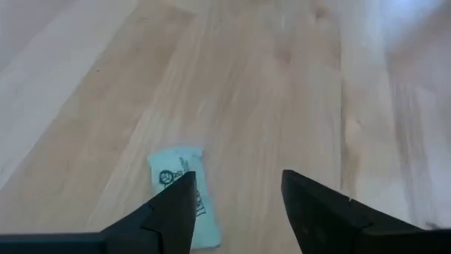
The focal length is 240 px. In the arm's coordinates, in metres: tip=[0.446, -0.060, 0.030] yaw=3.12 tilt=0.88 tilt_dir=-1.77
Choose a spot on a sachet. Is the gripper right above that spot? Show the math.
Sachet: pixel (207, 221)
Going straight down, the gripper lands at: (223, 195)
Error right in the picture ≈ -0.008 m
Error up in the picture ≈ -0.014 m
Picture right, in the arm's axes = (cos(yaw), sin(yaw)) = (cos(3.12), sin(3.12)) = (-1.000, 0.022)
Picture up, in the arm's axes = (-sin(yaw), cos(yaw)) = (-0.022, -1.000)
Move = error right * picture right + error up * picture up = -0.008 * (-1.000, 0.022) + (-0.014) * (-0.022, -1.000) = (0.008, 0.014) m
Target = tip + move = (0.446, -0.060) + (0.008, 0.014) = (0.454, -0.046) m
Distance to move = sqrt(0.008^2 + 0.014^2) = 0.016 m
Lined up (within 0.02 m)? 0.016 < 0.02, so yes
